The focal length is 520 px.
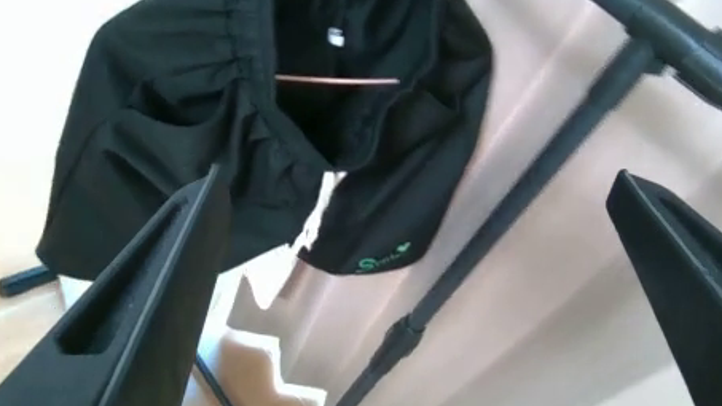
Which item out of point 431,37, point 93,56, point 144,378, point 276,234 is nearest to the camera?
point 144,378

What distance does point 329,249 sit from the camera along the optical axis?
2.411 ft

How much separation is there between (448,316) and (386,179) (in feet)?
0.90

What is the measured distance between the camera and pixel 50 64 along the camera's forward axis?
0.56m

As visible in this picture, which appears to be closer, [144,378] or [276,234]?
[144,378]

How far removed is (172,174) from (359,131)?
0.605 ft

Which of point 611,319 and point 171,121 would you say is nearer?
point 171,121

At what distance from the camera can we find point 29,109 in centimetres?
59.0

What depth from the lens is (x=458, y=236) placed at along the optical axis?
773mm

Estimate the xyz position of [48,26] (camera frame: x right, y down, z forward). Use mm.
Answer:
(-312, -178, 530)

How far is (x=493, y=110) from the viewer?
2.164 ft

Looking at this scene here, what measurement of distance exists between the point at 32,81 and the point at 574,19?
1.954 ft

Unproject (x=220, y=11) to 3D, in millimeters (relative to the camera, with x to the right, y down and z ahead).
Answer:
(-108, -150, 410)

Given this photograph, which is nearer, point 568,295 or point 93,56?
point 93,56

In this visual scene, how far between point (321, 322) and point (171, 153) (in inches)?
26.29

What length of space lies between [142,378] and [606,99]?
321mm

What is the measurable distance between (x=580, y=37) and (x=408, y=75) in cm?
20.1

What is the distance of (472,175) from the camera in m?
0.74

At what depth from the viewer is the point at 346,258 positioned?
29.57 inches

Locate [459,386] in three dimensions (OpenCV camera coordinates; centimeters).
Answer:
(18.0, 32.9, 90.5)

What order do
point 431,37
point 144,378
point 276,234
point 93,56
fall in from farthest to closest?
point 276,234 → point 431,37 → point 93,56 → point 144,378

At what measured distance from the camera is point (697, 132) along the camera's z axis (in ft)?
1.60

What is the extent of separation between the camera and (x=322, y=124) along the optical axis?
0.54 m
